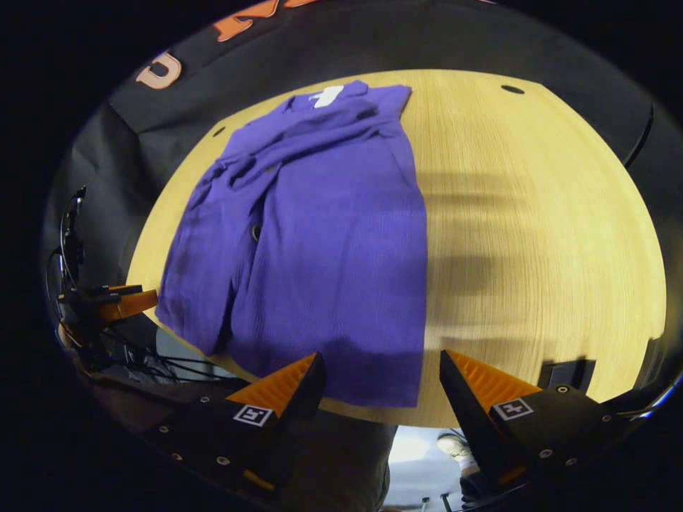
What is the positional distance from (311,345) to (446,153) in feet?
0.91

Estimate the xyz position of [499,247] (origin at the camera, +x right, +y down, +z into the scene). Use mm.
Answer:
(140, -10, 169)

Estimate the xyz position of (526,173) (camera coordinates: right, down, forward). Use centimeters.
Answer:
(20.5, -11.1, 18.1)

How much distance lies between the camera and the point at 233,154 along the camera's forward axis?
0.34 m

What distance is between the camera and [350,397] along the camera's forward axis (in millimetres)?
164

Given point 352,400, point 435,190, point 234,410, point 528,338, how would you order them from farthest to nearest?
1. point 435,190
2. point 352,400
3. point 528,338
4. point 234,410

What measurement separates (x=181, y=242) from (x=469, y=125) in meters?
0.49

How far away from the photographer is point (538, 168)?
0.18 m

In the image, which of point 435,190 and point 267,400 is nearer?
point 267,400

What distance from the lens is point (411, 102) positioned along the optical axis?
0.30 meters

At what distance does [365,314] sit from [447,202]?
146 mm

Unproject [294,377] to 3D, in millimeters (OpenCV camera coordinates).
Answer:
(-30, 78, 113)

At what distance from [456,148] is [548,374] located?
0.965ft

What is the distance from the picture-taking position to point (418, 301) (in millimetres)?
176

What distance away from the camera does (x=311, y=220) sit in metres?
0.24

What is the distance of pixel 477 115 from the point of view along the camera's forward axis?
241 mm

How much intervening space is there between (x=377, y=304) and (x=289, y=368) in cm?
9.6

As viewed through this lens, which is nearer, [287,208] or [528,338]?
[528,338]

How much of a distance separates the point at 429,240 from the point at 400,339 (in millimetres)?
102

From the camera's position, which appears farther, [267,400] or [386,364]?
[386,364]

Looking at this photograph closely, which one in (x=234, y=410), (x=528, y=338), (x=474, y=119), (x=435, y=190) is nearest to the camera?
(x=234, y=410)

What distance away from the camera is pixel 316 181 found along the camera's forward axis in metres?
0.27

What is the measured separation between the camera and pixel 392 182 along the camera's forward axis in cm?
22.7
